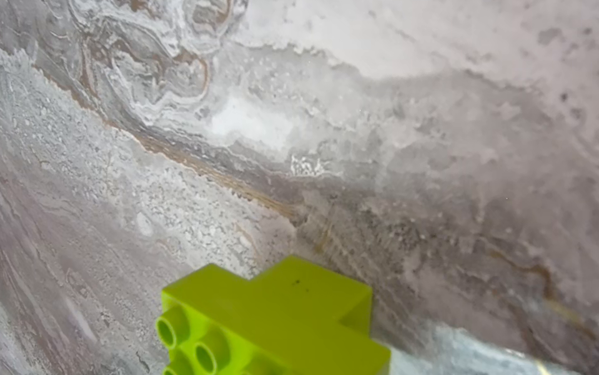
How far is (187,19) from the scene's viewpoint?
14.0 cm

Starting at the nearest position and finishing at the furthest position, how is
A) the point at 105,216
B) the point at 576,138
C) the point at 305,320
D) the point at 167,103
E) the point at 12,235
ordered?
the point at 576,138 < the point at 305,320 < the point at 167,103 < the point at 105,216 < the point at 12,235

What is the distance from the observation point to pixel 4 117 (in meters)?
0.247

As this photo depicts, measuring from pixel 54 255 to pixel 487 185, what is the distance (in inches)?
9.99

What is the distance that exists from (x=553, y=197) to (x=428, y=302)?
0.136 ft

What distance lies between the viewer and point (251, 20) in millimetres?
125

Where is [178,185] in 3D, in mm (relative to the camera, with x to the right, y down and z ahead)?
(-47, 0, 166)

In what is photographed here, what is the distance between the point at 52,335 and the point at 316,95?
28.2 centimetres

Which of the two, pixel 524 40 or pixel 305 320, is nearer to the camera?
pixel 524 40

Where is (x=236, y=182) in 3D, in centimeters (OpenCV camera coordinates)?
(-2.1, -0.2, 14.6)

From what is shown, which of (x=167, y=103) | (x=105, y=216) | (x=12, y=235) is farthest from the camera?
(x=12, y=235)

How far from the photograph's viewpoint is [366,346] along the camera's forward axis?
0.099 m

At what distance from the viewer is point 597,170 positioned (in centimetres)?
8.3

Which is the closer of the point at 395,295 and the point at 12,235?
the point at 395,295

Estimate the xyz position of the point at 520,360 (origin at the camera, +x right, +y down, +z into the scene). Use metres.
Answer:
(0.055, 0.040, 0.101)

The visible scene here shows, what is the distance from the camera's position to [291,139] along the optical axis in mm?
127

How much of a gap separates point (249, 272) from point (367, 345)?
66 millimetres

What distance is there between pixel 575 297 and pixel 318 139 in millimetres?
73

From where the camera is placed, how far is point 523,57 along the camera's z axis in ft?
0.281

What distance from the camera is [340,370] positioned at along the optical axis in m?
0.092

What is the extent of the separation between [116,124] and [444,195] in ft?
0.458

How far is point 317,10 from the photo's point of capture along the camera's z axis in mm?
111

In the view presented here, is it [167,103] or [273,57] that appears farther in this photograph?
[167,103]
